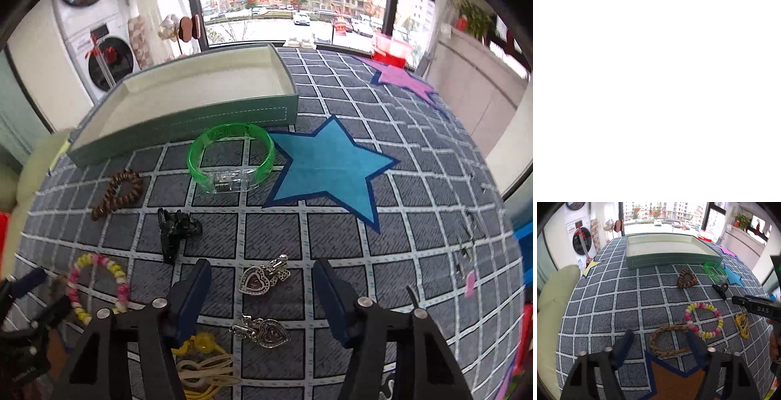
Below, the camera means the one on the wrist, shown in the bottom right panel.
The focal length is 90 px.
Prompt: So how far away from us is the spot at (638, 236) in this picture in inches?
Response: I'd estimate 11.3in.

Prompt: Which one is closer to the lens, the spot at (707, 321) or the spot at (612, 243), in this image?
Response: That would be the spot at (707, 321).

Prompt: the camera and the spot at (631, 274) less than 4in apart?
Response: No.

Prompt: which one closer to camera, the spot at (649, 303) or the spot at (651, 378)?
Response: The spot at (651, 378) is in front.

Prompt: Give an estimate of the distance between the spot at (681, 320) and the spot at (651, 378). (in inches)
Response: About 3.6in.

